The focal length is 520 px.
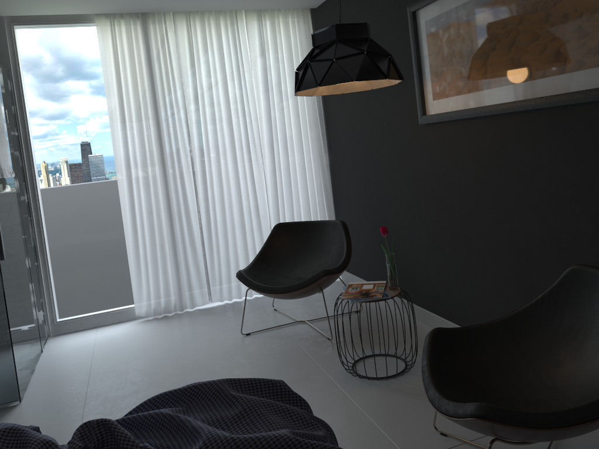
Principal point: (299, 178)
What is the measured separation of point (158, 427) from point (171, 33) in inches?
139

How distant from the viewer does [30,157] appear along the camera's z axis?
13.2 ft

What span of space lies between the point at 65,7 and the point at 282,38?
178 centimetres

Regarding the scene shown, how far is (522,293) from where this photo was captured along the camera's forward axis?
8.43 feet

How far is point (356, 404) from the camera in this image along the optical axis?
254 cm

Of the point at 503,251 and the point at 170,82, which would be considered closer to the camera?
the point at 503,251

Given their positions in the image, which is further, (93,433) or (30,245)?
(30,245)

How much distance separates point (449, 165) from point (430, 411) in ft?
4.39

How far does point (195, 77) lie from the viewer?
429cm

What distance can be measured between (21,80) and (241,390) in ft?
11.4

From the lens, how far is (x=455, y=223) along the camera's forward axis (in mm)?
3026

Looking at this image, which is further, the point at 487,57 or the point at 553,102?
the point at 487,57

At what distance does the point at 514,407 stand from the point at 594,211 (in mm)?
853

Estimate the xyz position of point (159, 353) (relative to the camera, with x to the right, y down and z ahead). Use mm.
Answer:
(-947, 1184, 3494)

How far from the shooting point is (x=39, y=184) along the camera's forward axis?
410 centimetres

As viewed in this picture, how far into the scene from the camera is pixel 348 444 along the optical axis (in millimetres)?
2207

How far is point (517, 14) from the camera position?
92.6 inches

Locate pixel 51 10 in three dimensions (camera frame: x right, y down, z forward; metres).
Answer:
(-1.83, -1.24, 3.81)

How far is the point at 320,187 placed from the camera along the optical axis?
4702 mm

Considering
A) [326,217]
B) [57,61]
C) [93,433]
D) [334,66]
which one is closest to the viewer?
[93,433]

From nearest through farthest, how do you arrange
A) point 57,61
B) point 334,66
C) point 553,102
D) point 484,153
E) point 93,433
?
point 93,433 → point 553,102 → point 334,66 → point 484,153 → point 57,61

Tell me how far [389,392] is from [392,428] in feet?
1.08

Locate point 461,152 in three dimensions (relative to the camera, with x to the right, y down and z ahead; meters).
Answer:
(0.91, -0.14, 2.88)
